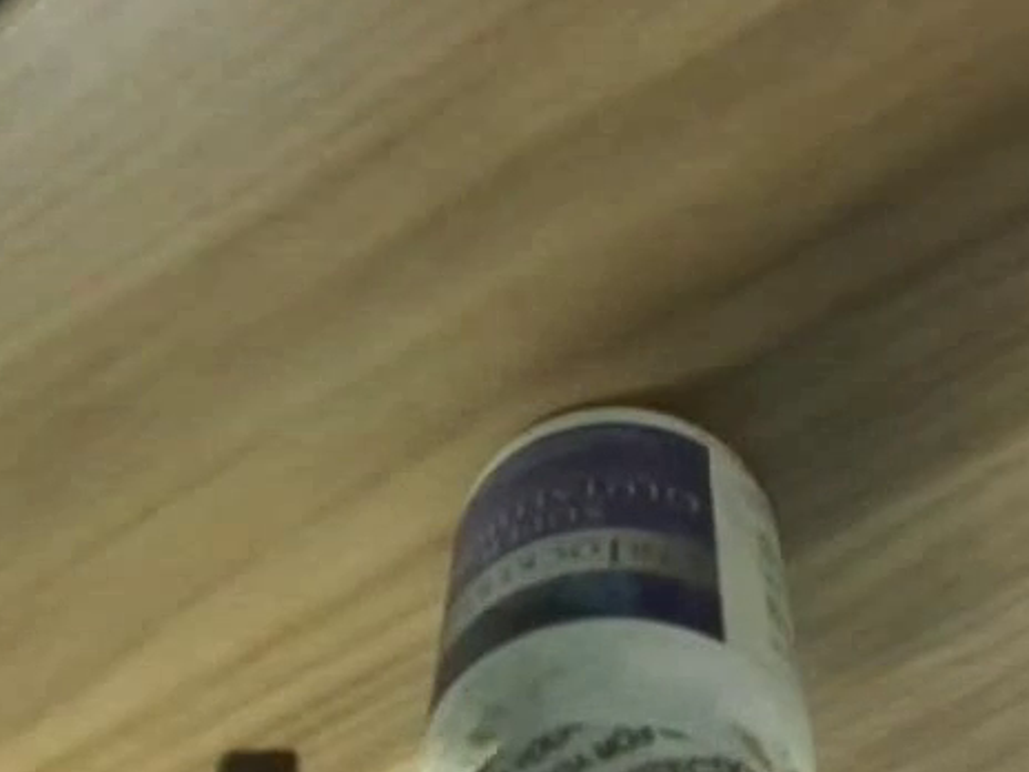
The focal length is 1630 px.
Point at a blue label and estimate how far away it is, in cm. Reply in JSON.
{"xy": [588, 517], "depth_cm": 20.3}
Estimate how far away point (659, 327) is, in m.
0.22
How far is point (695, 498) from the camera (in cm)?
20.9
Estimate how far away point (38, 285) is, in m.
0.23
